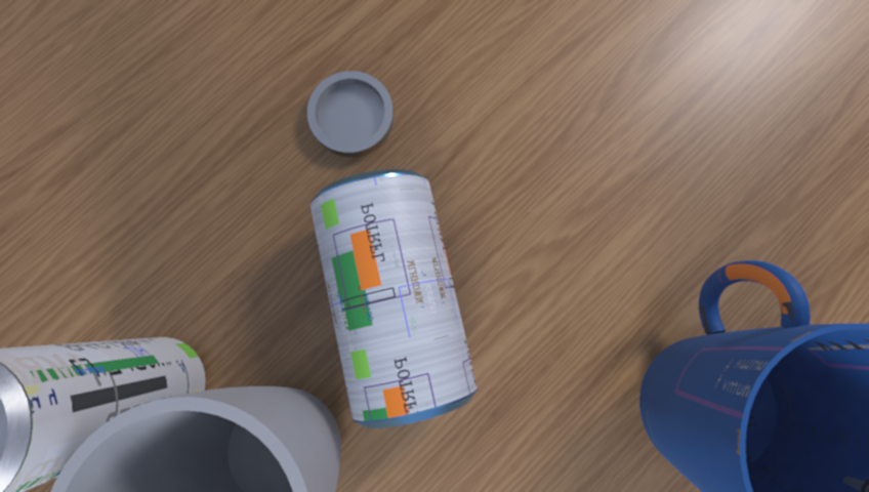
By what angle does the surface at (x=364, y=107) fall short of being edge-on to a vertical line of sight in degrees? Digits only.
90

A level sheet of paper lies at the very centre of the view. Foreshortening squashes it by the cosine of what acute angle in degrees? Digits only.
8

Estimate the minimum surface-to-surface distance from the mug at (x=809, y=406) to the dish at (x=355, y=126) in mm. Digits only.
198

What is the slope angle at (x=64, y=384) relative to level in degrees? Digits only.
90

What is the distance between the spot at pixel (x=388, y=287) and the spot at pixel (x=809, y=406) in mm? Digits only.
233

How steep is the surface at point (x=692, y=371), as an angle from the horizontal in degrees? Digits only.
85

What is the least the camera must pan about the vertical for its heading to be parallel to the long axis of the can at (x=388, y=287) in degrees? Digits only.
13

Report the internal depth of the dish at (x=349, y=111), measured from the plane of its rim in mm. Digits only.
8

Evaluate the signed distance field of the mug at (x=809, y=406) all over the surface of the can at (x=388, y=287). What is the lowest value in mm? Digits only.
94

